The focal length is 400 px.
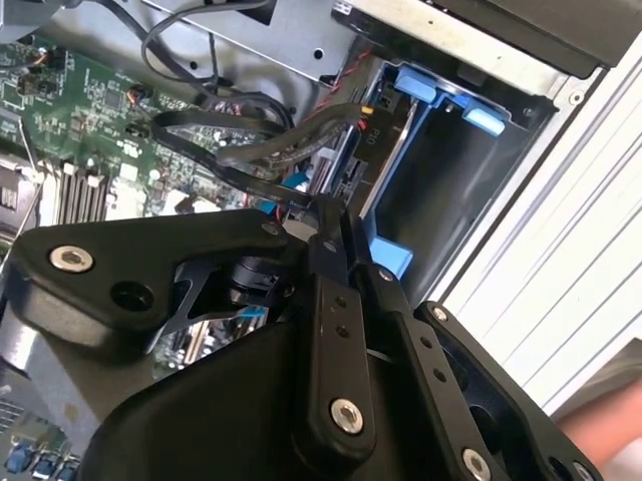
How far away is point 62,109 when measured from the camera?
311 mm

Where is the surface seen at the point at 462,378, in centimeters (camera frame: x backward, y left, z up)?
(-10.4, -3.8, -3.7)

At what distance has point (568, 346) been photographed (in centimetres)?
40.2

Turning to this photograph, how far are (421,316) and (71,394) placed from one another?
0.290 ft

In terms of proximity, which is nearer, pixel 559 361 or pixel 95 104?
pixel 95 104

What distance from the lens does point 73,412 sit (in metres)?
0.062

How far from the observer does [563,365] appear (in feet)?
1.361

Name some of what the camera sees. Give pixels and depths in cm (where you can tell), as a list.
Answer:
- green circuit board (91,120): 31.3 cm
- flat black wire (242,150)
- ribbed silver desk (572,272): 36.3 cm

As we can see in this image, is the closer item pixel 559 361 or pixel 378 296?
pixel 378 296

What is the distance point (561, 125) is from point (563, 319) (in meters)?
0.302

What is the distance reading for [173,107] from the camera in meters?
0.305

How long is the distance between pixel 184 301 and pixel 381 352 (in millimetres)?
50

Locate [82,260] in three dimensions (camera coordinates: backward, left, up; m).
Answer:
(-0.072, 0.043, -0.004)

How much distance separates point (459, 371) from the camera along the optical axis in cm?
10.5

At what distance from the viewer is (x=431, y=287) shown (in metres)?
0.197

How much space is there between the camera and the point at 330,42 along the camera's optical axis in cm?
20.6

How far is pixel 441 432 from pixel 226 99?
10.94 inches

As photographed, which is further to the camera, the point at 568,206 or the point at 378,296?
the point at 568,206
